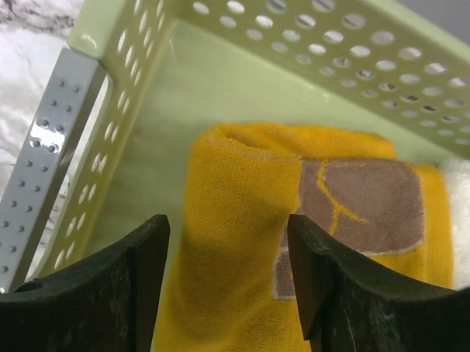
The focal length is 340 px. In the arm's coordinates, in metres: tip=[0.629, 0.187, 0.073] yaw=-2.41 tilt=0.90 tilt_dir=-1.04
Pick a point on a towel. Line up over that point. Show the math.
Towel: at (270, 170)
Where the gripper would land: (228, 219)
Error right in the picture ~ 0.019 m
Error up in the picture ~ 0.022 m
Picture right, in the arm's axes = (cos(yaw), sin(yaw)) = (cos(-2.41), sin(-2.41)) = (-0.744, -0.668)
Picture up, in the arm's axes = (-sin(yaw), cos(yaw)) = (0.668, -0.744)
Move = error right * picture right + error up * picture up = 0.019 * (-0.744, -0.668) + 0.022 * (0.668, -0.744) = (0.001, -0.029) m
Goal = tip + move = (0.629, 0.187) + (0.001, -0.029) = (0.630, 0.158) m
Length of the move = sqrt(0.001**2 + (-0.029)**2) = 0.029 m
Lined up before moving (within 0.02 m)? 0.029 >= 0.02, so no
